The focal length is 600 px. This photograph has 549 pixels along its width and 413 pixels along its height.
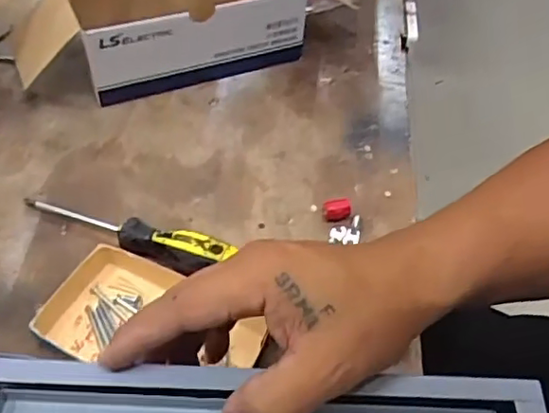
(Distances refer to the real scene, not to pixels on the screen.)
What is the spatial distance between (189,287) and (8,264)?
25.0 centimetres

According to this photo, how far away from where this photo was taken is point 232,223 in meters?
0.495

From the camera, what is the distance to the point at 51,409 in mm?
293

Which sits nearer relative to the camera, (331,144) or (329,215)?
(329,215)

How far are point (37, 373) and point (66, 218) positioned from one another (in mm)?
213

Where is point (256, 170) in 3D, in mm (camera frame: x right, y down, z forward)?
(-18, -30, 534)

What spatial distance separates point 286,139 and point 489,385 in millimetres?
323

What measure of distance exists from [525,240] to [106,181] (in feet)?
1.116

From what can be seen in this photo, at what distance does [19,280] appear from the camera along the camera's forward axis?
45.0 cm

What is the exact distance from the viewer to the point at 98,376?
28.7 cm

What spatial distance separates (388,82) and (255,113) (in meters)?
0.150

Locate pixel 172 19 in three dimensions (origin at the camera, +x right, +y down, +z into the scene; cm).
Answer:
(-9.4, -16.7, 54.9)

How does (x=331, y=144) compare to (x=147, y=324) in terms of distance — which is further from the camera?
(x=331, y=144)

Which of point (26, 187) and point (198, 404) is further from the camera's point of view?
point (26, 187)

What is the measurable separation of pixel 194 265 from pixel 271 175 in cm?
13.4

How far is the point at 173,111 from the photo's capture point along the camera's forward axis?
1.949 ft

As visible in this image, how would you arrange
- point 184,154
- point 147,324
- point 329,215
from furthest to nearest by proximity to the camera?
point 184,154
point 329,215
point 147,324

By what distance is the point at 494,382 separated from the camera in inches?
11.62

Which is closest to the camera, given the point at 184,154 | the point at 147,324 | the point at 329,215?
the point at 147,324

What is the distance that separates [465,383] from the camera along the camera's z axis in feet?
0.967

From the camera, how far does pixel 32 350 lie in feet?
1.331

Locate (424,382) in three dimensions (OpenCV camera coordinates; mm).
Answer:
(74, 88, 294)

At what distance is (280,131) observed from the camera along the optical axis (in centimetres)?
57.3
